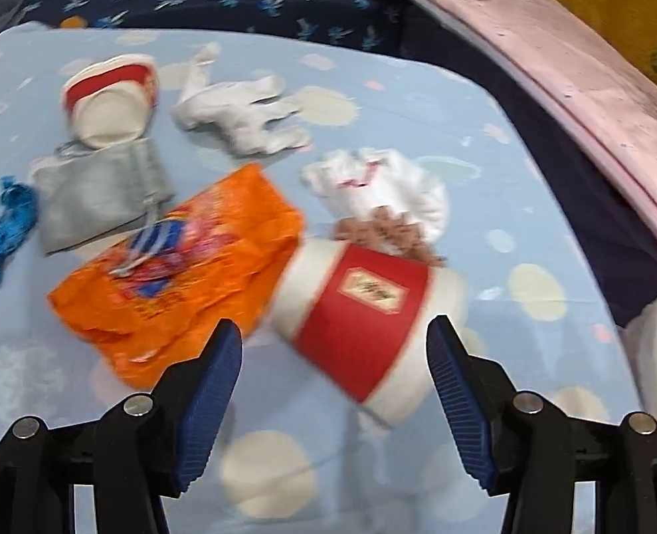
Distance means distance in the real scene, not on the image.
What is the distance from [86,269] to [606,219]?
690mm

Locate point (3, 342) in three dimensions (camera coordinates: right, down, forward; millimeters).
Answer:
(-181, 49, 173)

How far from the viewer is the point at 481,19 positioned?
0.52m

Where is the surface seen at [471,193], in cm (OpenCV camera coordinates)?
(12.1, -6.0, 32.7)

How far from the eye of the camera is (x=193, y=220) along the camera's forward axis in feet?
0.76

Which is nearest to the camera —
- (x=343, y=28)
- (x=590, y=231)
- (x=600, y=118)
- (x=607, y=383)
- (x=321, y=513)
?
(x=321, y=513)

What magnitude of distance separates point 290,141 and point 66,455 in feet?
0.88

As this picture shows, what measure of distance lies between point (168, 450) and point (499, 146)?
0.41m

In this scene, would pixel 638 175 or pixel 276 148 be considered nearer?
pixel 276 148

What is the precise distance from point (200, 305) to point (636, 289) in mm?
683

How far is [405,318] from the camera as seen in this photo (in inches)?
7.51

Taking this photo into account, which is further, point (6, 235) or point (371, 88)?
point (371, 88)

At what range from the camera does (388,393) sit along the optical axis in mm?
195

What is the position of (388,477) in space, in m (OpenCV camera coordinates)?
(0.030, 0.109, 0.189)

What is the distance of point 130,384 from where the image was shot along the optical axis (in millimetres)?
181

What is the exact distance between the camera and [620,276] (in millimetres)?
577

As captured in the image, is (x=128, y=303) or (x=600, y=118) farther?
(x=600, y=118)

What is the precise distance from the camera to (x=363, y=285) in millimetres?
196

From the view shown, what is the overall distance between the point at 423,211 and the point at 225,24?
1.596ft

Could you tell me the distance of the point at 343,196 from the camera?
0.860 ft

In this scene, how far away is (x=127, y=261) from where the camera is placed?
0.681 feet

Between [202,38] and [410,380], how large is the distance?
399 mm

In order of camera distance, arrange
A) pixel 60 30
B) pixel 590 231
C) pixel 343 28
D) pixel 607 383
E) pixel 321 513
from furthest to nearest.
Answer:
pixel 343 28 → pixel 590 231 → pixel 60 30 → pixel 607 383 → pixel 321 513
